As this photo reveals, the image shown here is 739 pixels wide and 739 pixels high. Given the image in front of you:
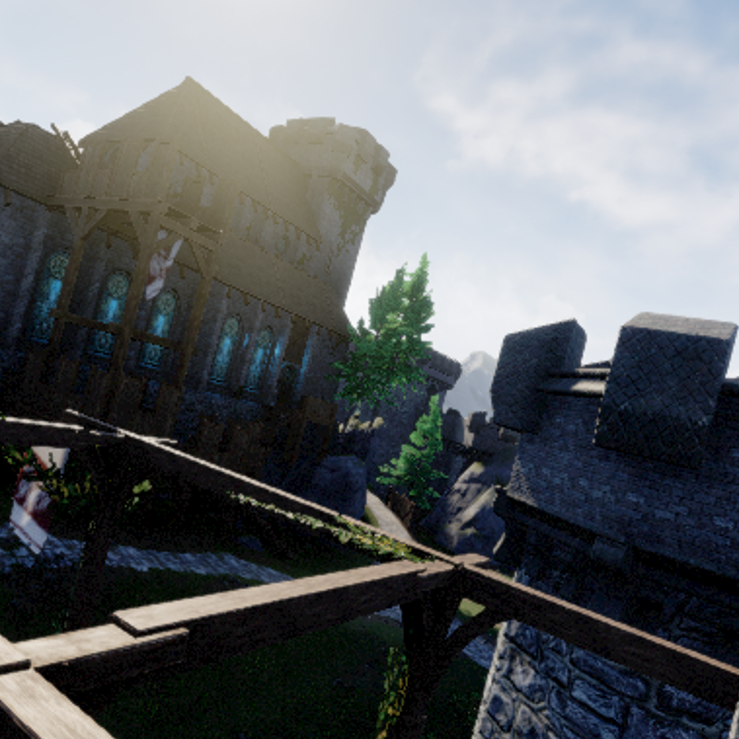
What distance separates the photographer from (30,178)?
23.0 metres

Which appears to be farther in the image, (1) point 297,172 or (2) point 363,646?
(1) point 297,172

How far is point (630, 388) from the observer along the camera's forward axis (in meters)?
9.42

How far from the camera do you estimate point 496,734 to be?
11.6 metres

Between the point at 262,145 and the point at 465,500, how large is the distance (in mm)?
32264

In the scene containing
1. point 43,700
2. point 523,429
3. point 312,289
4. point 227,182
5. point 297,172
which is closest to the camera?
point 43,700

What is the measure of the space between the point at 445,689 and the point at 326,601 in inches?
830

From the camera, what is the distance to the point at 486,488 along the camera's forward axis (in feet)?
174

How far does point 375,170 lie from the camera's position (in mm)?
47891

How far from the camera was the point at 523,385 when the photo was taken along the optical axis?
41.0ft

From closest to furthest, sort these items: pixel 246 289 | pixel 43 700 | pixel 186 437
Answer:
pixel 43 700 < pixel 186 437 < pixel 246 289

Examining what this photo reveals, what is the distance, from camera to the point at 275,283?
123 ft

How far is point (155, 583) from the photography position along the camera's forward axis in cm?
1861

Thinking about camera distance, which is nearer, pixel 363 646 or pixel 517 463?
pixel 517 463

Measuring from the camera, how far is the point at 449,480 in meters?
66.0

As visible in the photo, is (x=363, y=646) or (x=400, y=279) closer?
(x=363, y=646)

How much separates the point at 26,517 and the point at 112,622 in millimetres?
7675

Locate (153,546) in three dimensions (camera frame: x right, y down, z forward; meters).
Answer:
(-7.67, 6.24, 21.10)

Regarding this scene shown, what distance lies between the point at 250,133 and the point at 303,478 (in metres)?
22.7

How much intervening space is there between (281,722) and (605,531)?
12236 mm

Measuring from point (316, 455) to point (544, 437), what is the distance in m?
28.4

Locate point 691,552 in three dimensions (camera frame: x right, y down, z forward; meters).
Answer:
(4.42, 2.56, 9.17)

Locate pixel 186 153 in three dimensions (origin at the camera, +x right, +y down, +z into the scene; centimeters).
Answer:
(-981, -1148, 3248)
